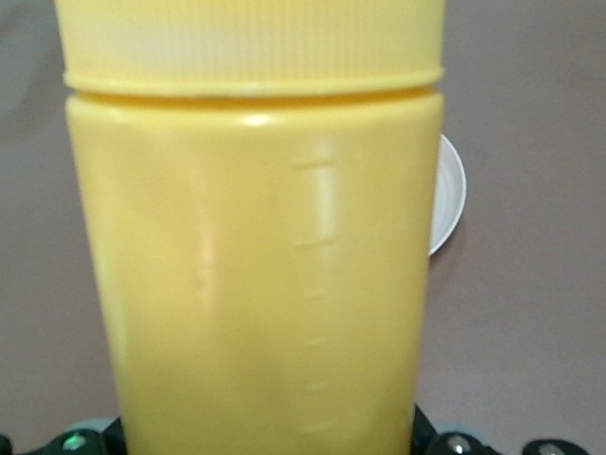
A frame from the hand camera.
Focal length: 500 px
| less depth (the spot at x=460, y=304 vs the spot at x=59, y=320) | the spot at x=460, y=304 |
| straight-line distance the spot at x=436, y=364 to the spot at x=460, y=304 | 5 centimetres |
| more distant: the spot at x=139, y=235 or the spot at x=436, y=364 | the spot at x=436, y=364 |
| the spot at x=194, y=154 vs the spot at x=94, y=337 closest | the spot at x=194, y=154 |
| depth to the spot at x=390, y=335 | 9 centimetres |
